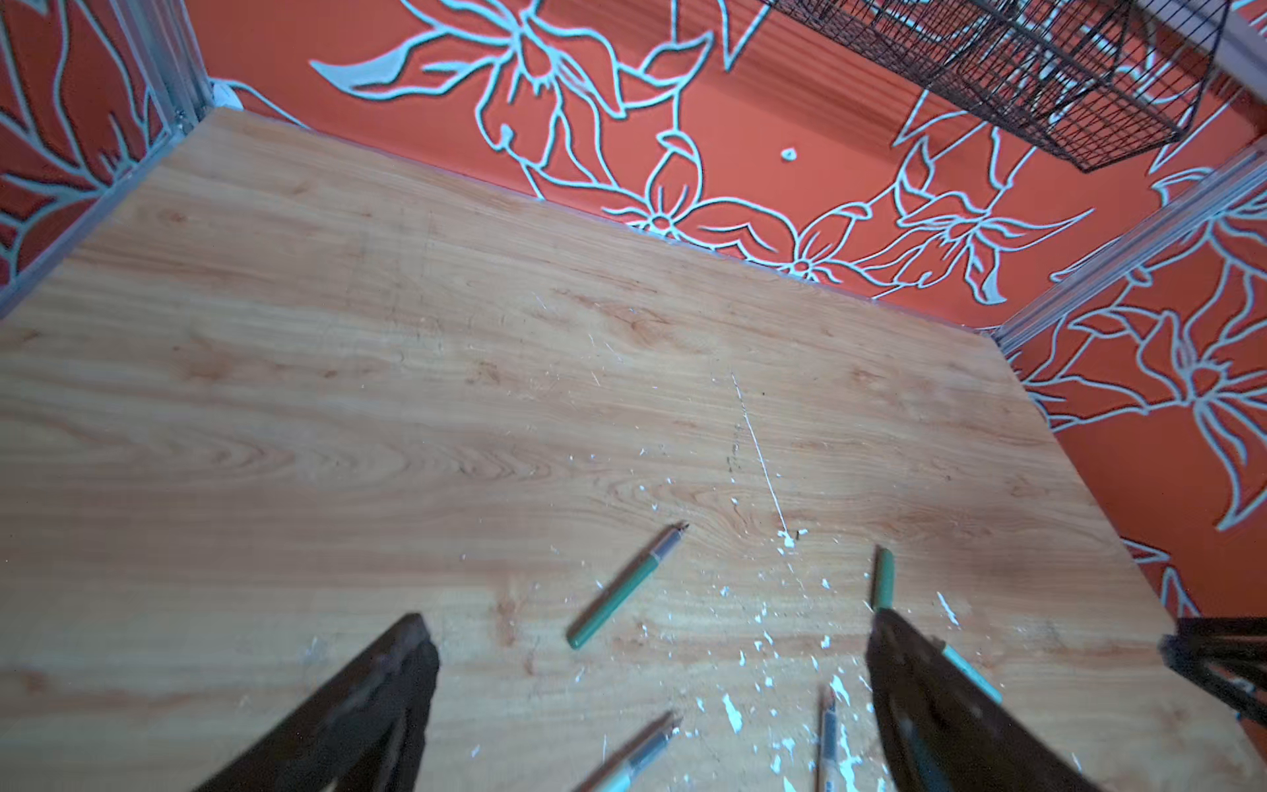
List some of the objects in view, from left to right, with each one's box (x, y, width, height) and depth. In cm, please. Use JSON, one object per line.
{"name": "green pen", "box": [567, 522, 121, 127], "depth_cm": 29.8}
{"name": "green pen", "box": [870, 546, 25, 64], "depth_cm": 41.3}

